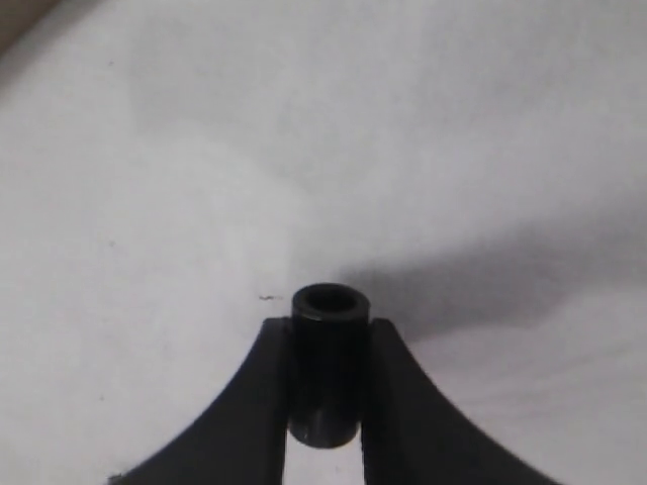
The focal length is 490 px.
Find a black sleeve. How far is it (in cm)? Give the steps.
Position in the image: (328, 378)
Edge pixels: (328, 448), (330, 283)
Span in pixels = sqrt((330 - 328)^2 + (448 - 283)^2) = 165 px
True span: about 3.7 cm
Distance = focal length * true span / span in pixels = 490 * 3.7 / 165 = 11.0 cm
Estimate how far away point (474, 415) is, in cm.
13.1
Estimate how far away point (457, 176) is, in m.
0.114
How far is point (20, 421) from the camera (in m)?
0.182
